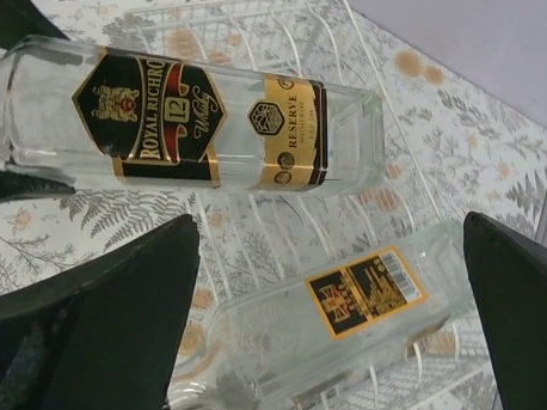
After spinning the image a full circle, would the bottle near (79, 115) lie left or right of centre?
left
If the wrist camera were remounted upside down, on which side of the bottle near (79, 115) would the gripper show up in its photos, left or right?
left
